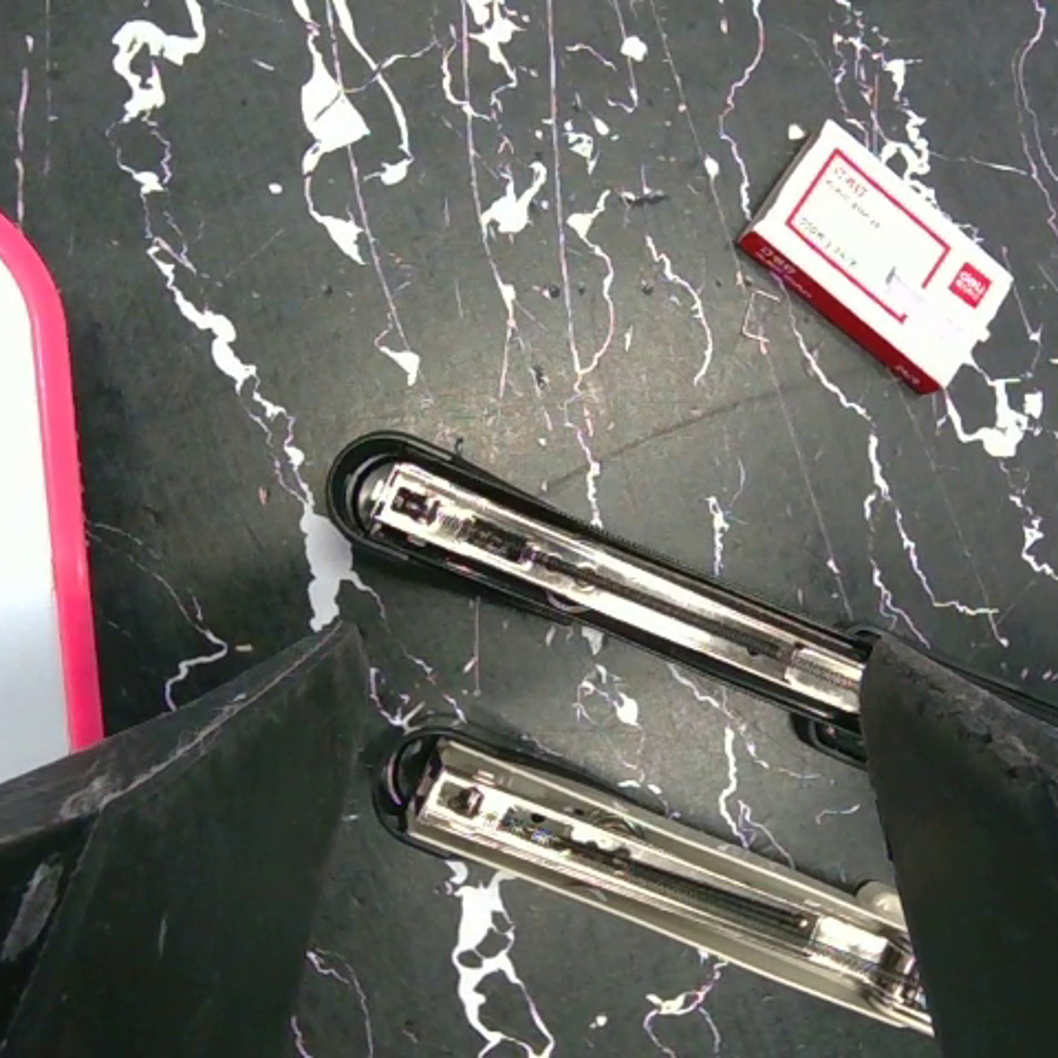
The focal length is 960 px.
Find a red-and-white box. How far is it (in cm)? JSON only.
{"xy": [847, 232], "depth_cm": 25.1}
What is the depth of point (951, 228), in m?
0.258
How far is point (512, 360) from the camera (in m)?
0.242
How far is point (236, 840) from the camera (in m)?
0.104
